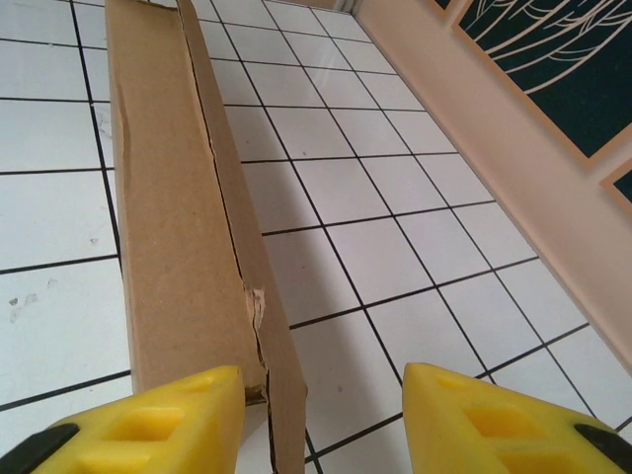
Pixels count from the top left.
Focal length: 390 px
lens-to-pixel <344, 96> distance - 598 millimeters
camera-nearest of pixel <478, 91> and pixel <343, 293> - Pixel <343, 293>
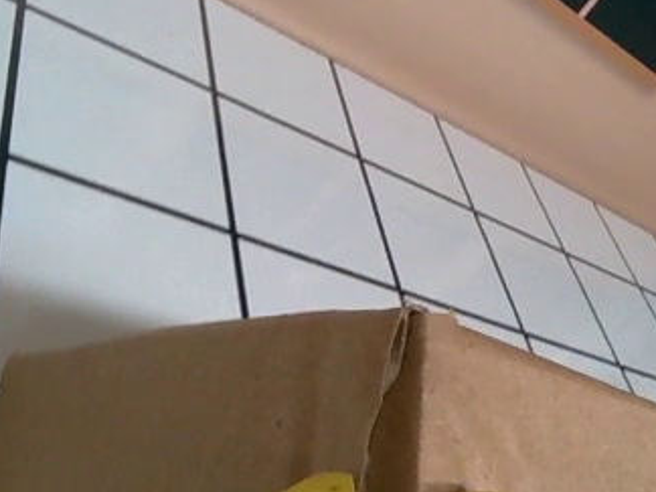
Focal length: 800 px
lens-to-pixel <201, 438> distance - 127 millimeters
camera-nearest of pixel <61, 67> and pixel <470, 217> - Pixel <61, 67>
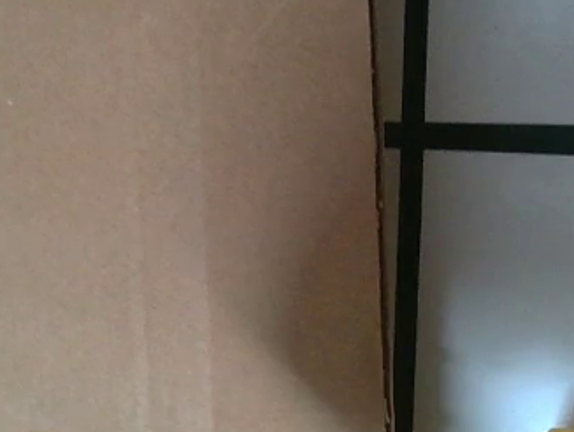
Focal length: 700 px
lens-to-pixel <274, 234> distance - 124 millimeters
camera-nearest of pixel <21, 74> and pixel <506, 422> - Pixel <506, 422>
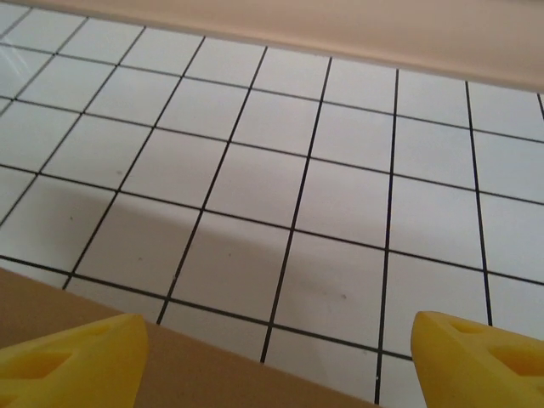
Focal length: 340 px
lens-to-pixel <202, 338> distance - 298 millimeters
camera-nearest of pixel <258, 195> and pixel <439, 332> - Pixel <439, 332>
